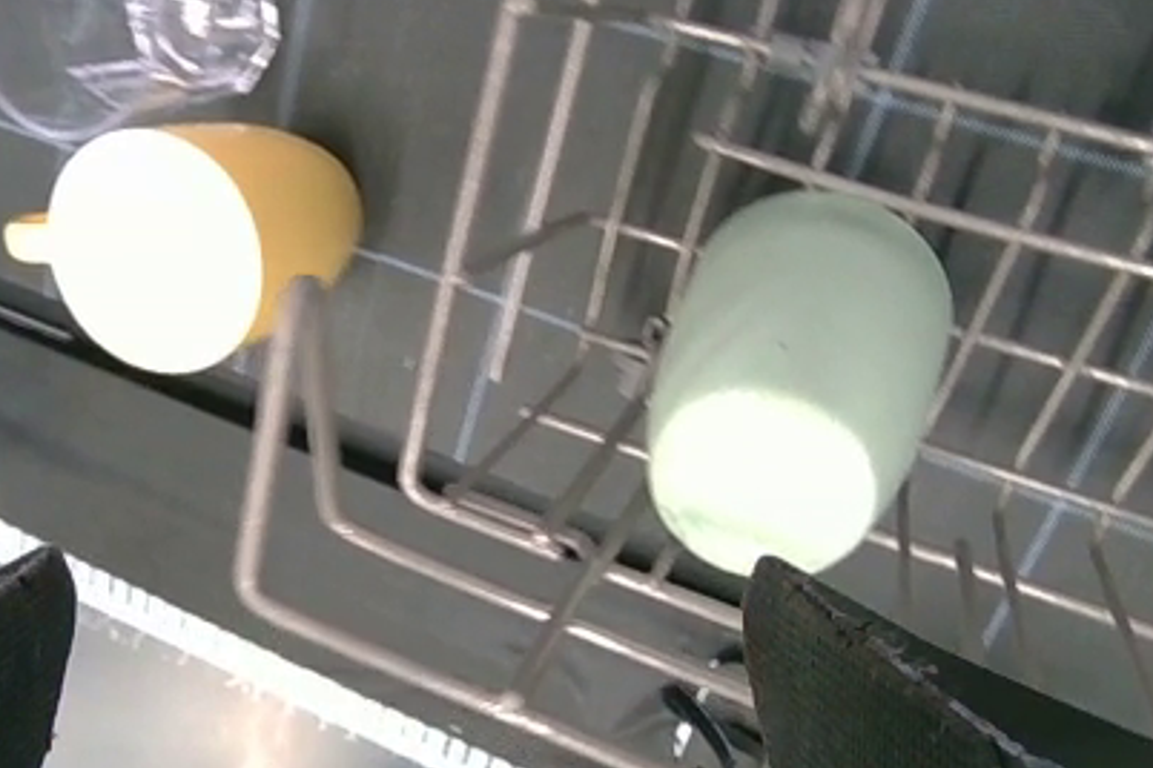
the pale green cup grip opening: 0.064 m
closer: the yellow mug or the pale green cup: The pale green cup
depth at the rack: 0.383 m
